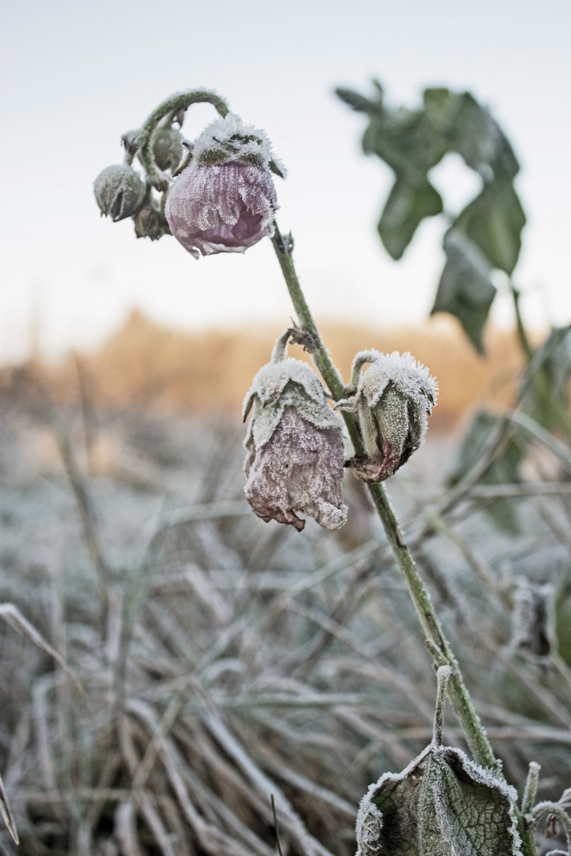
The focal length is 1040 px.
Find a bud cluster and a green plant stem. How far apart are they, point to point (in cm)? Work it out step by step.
Bud cluster: pixel (194, 185), depth: about 29.3 cm
Green plant stem: pixel (392, 526), depth: about 30.3 cm
Gap across the image: about 11.3 cm
Depth gap = 30.3 - 29.3 = 1.0 cm
Straight-line distance = sqrt(gap across the image^2 + depth gap^2) = sqrt(11.3^2 + 1.0^2) = 11.3 cm
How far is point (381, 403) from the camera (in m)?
0.291
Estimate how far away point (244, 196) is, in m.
0.289
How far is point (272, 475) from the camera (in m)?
0.293
